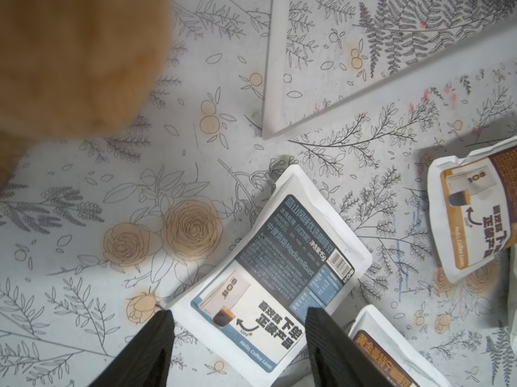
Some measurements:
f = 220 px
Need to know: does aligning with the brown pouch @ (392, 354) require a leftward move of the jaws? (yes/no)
No
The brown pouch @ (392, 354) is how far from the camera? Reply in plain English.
Measured from the camera, the brown pouch @ (392, 354) is 150 millimeters away.
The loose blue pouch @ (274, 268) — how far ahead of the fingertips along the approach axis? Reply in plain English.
In the pointing direction, the distance still to close between the jaws and the loose blue pouch @ (274, 268) is 48 millimeters.
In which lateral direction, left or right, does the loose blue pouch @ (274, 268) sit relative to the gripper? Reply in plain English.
Measured against the claw, the loose blue pouch @ (274, 268) lies right.
